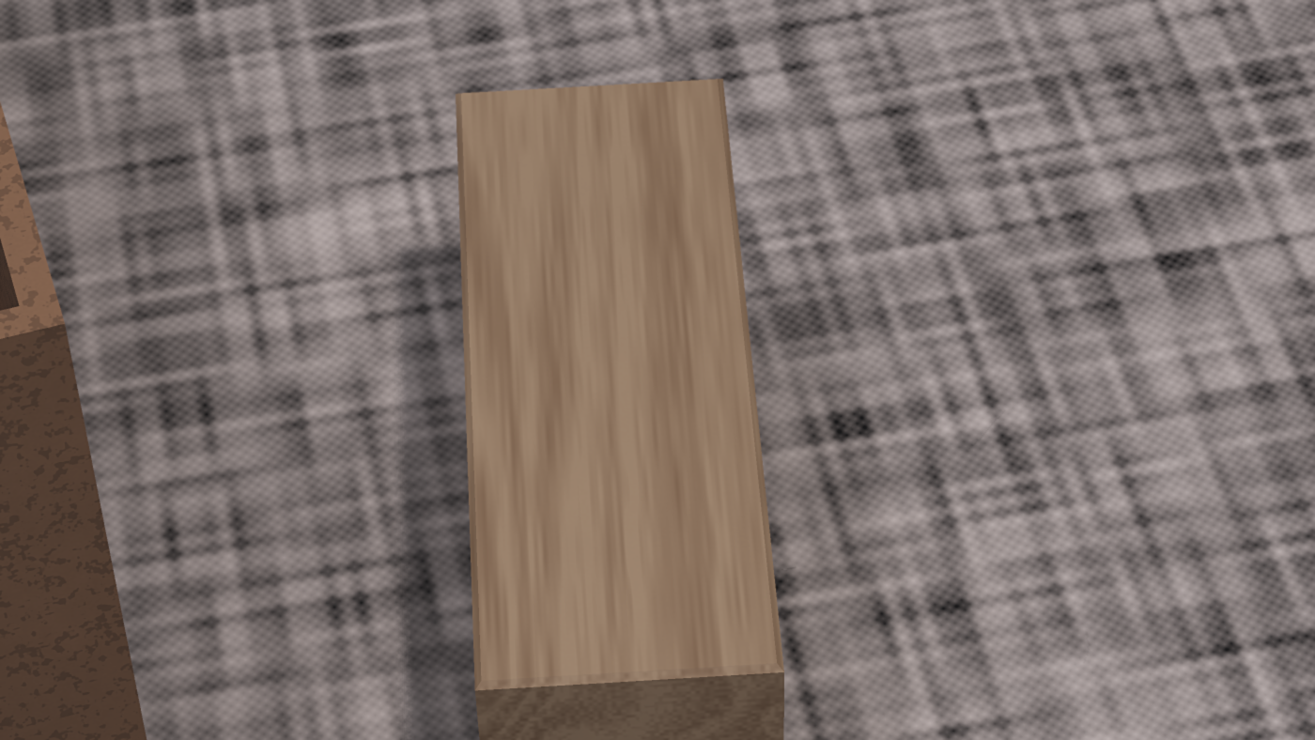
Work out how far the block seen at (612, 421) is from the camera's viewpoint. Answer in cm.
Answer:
74.2 centimeters.
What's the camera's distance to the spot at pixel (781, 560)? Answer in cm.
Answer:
81.9 centimeters.
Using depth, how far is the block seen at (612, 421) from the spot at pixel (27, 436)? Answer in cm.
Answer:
13.3 centimeters.
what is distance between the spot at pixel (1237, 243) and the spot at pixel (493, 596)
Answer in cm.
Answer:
24.7 centimeters.
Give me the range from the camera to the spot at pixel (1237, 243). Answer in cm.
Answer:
88.1 centimeters.
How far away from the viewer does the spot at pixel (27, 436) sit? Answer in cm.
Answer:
65.2 centimeters.
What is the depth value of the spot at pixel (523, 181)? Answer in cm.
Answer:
78.7 centimeters.
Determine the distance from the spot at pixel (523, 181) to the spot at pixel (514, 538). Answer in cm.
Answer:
9.7 centimeters.
